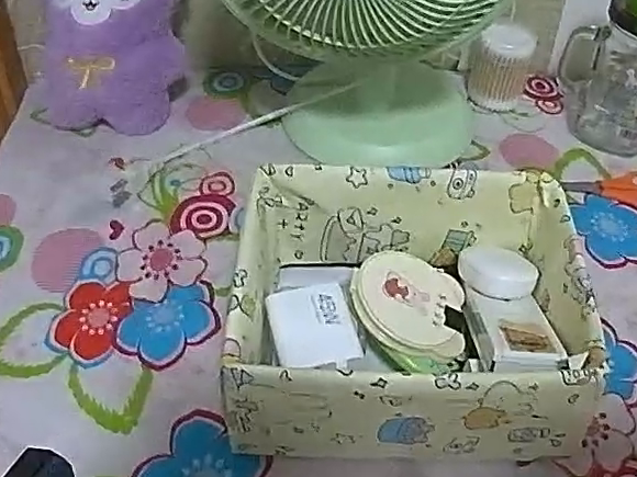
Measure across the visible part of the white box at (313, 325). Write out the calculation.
Actual size ≈ 4.7 cm
Endpoints: (271, 333), (353, 318)
Apparent size = sqrt((353 - 271)^2 + (333 - 318)^2) = 83 px
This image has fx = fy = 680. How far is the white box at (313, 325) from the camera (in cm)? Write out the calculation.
Distance from the camera = focal length * actual size / apparent size = 680 * 4.7 / 83 = 38.5 cm
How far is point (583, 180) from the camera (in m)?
0.578
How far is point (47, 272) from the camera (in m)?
0.474
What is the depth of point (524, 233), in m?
0.448
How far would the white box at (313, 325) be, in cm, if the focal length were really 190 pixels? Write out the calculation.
Distance from the camera = focal length * actual size / apparent size = 190 * 4.7 / 83 = 10.8 cm
